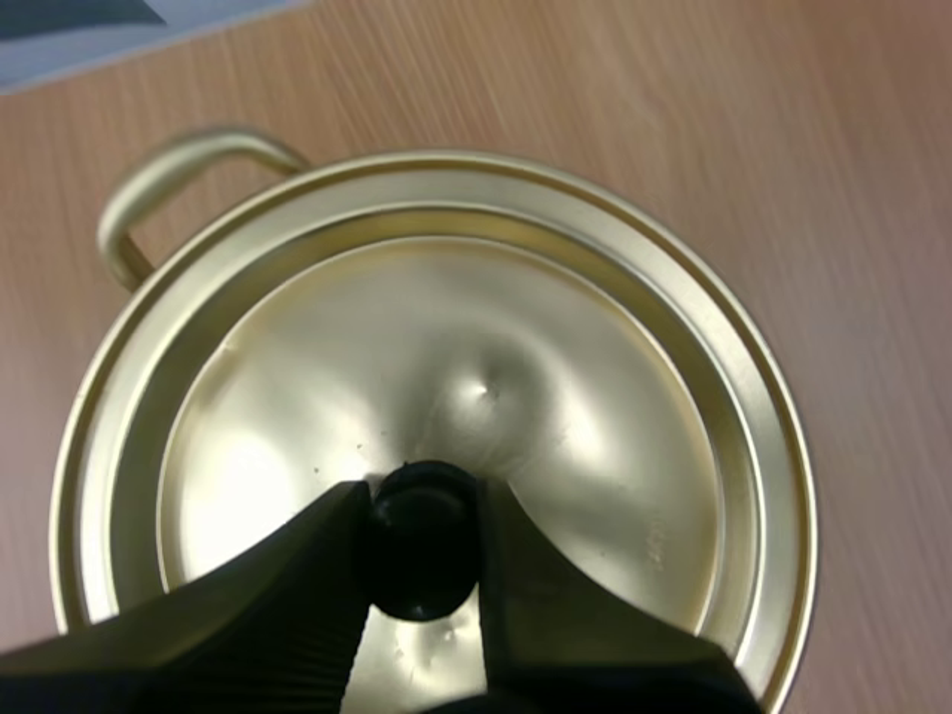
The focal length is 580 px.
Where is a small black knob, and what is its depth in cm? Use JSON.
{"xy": [423, 524], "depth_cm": 11.5}
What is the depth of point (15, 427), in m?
0.221
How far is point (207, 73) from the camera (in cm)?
22.6
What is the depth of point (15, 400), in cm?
22.2
